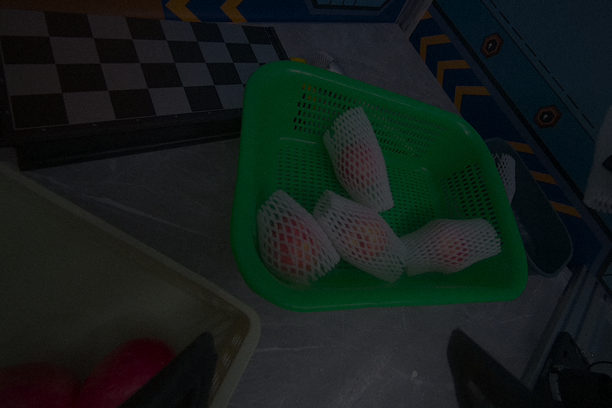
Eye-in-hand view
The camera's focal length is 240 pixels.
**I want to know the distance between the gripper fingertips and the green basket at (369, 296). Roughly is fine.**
I'd put it at 125 mm.

